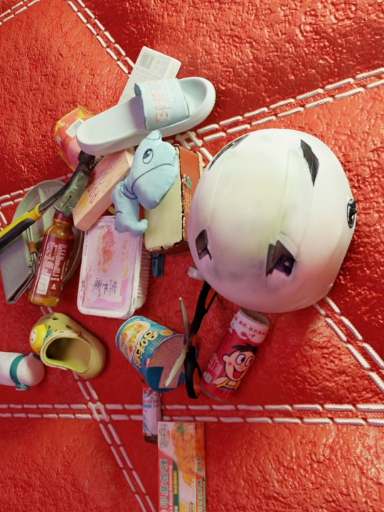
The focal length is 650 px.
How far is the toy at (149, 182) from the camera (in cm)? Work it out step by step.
Opposite edges: (168, 143), (118, 231)
Actual size parallel to the image plane ≈ 16.0 cm
Size in pixels = √((168 − 118)² + (231 − 143)²) = 101 px
Depth = focal length × actual size ÷ size in pixels = 650 × 16.0 ÷ 101 = 103.0 cm
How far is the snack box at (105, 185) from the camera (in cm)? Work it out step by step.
Opposite edges: (127, 148), (83, 230)
Actual size parallel to the image plane ≈ 16.1 cm
Size in pixels = √((127 − 83)² + (230 − 148)²) = 93 px
Depth = focal length × actual size ÷ size in pixels = 650 × 16.1 ÷ 93 = 112.5 cm
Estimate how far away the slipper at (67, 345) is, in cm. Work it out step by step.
Opposite edges: (34, 324), (101, 371)
Actual size parallel to the image plane ≈ 14.9 cm
Size in pixels = √((101 − 34)² + (371 − 324)²) = 82 px
Depth = focal length × actual size ÷ size in pixels = 650 × 14.9 ÷ 82 = 118.1 cm
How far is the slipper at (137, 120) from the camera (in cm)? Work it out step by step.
Opposite edges: (76, 133), (215, 90)
Actual size parallel to the image plane ≈ 24.0 cm
Size in pixels = √((215 − 76)² + (133 − 90)²) = 145 px
Depth = focal length × actual size ÷ size in pixels = 650 × 24.0 ÷ 145 = 107.6 cm
